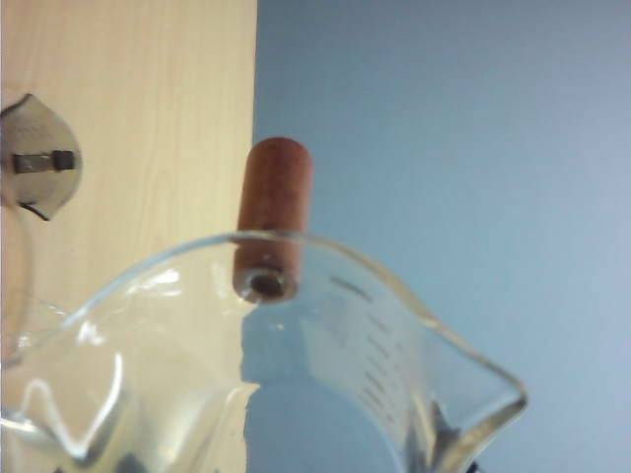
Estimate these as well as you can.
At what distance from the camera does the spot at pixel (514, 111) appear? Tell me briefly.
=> It's about 926 mm away.
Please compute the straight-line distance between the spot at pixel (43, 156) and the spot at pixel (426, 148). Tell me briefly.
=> roughly 823 mm
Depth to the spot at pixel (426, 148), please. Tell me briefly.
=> It's roughly 984 mm from the lens.
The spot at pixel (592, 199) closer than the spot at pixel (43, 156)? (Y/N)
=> N
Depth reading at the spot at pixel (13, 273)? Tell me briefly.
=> Close to 297 mm.
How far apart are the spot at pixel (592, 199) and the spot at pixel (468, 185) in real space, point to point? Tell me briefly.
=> Just about 225 mm.
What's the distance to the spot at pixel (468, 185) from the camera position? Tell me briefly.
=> 941 mm from the camera.
